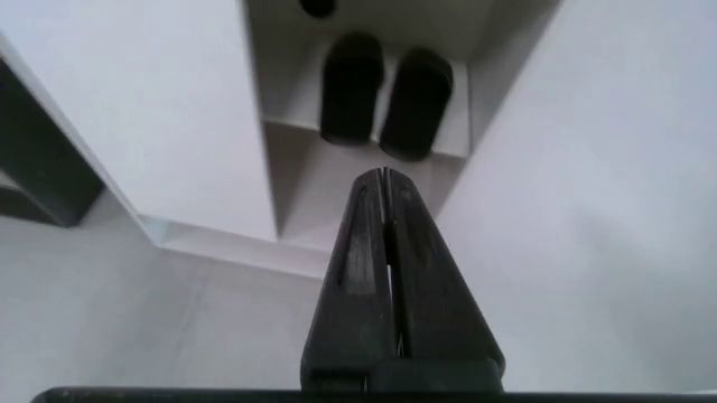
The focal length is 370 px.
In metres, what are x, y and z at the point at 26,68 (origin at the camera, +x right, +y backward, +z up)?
(-0.393, -0.433, 0.157)

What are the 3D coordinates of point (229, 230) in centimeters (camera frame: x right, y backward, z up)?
(-24.2, -69.5, -5.7)

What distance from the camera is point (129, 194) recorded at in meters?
0.65

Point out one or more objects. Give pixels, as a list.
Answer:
- open door (606, 191)

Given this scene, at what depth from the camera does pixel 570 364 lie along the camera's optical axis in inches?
28.41

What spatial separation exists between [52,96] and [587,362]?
0.99m

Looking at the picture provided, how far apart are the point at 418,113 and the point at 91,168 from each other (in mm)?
736

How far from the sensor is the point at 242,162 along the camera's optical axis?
0.52 m

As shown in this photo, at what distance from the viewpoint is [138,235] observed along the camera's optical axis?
807mm

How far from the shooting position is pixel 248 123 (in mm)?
450

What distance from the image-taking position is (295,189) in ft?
2.39

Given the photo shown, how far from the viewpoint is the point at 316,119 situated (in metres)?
0.53

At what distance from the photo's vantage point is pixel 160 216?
705 mm
